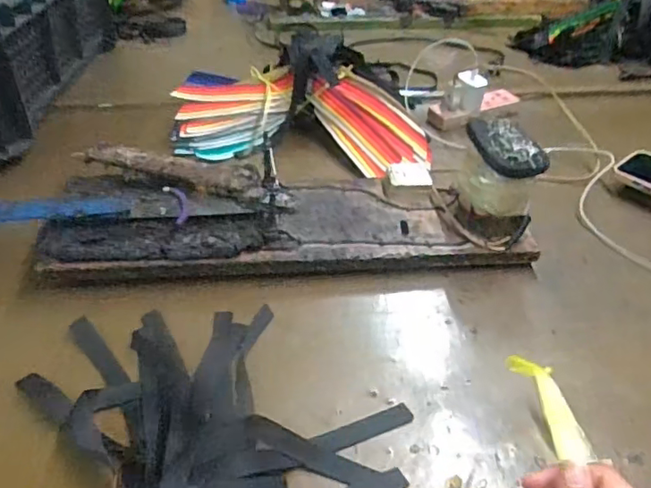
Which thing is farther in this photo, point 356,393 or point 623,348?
point 623,348

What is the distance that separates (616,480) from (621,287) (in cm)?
33.1

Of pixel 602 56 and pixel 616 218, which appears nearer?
pixel 616 218

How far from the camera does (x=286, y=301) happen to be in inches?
21.33

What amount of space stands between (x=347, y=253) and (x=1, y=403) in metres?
0.342

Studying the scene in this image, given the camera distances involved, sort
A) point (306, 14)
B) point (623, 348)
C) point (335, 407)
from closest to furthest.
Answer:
1. point (335, 407)
2. point (623, 348)
3. point (306, 14)

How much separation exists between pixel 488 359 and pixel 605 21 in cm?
82.2

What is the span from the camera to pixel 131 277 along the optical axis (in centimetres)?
54.1

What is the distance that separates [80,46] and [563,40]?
0.852 metres

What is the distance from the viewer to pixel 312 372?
1.585 ft

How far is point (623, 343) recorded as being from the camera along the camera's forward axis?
527mm

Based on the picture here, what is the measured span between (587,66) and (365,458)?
886 millimetres

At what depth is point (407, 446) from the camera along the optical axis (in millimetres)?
434

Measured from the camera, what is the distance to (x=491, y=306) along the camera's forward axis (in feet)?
1.826

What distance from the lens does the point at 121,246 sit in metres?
0.551

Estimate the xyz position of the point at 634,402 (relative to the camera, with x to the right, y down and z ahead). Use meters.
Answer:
(0.257, 0.133, 0.486)

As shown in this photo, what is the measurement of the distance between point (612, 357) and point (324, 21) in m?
0.952

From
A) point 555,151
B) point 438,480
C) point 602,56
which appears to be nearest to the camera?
point 438,480

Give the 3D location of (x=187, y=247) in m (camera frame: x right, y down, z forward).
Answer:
(-0.140, 0.003, 0.560)

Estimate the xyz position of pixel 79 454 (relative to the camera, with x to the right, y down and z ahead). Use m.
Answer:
(-0.185, 0.158, 0.408)

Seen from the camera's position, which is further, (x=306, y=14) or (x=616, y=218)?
(x=306, y=14)

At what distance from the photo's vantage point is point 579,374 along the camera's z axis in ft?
1.633

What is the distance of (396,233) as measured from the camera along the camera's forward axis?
60.3 cm
